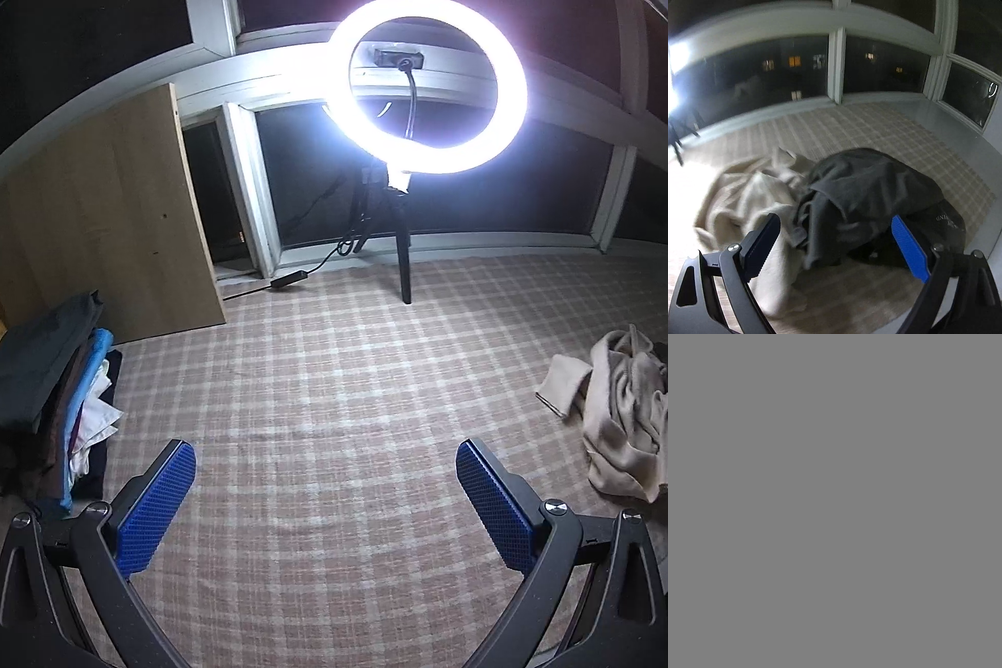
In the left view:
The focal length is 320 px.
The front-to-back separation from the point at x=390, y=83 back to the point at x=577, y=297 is 0.158 m.
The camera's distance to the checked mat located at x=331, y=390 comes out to 0.402 m.
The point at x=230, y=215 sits 0.529 m from the camera.
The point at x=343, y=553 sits 0.264 m from the camera.
